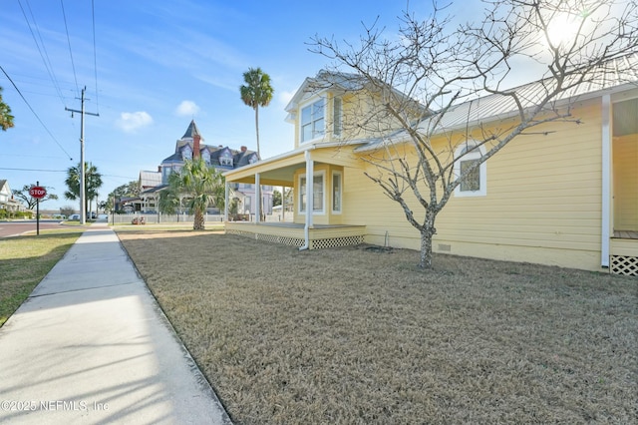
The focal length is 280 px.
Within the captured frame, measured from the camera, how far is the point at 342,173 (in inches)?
441

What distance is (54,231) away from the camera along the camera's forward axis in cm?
1600

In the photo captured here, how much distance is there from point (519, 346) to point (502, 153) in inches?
228

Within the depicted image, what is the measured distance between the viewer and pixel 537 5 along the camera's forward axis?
466 cm

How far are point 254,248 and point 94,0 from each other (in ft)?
36.3

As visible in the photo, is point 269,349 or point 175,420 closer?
point 175,420

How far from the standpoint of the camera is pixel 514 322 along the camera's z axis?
130 inches

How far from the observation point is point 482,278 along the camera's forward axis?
207 inches

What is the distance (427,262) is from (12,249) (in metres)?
12.3

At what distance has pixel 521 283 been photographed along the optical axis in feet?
16.2

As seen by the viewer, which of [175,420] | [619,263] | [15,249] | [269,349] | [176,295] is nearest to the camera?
[175,420]

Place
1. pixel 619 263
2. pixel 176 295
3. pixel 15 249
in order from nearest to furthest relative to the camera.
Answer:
pixel 176 295, pixel 619 263, pixel 15 249

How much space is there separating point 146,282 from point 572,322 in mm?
6467

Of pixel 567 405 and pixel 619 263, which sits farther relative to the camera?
pixel 619 263

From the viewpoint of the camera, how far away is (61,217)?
44781mm

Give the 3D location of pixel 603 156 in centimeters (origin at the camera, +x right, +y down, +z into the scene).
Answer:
(569, -113, 558)

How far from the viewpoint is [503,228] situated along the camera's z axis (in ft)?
23.1

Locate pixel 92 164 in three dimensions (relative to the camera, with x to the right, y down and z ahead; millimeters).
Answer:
(-31200, -6651, 38406)

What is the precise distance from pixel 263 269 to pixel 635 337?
5.51 metres

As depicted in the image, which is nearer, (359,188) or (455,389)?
(455,389)

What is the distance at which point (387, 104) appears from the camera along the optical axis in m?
5.68

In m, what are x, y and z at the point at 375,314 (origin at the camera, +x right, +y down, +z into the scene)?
(0.71, 1.29, 3.53)

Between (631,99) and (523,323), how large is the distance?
543cm
